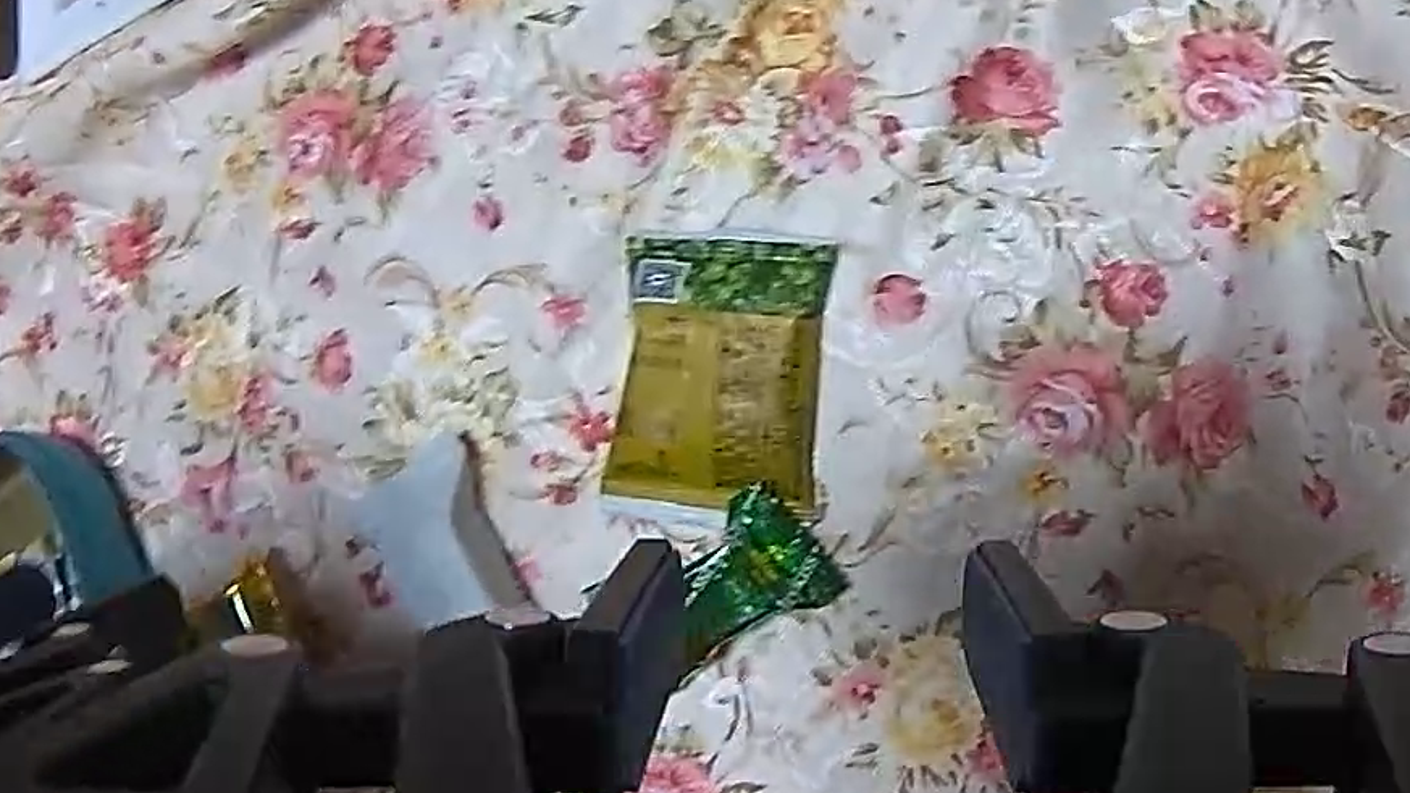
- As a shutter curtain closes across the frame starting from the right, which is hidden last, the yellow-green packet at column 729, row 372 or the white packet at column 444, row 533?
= the white packet
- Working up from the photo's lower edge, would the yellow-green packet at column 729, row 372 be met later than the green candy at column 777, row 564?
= yes
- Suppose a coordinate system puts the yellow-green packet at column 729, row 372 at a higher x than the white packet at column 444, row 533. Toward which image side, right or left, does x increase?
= right
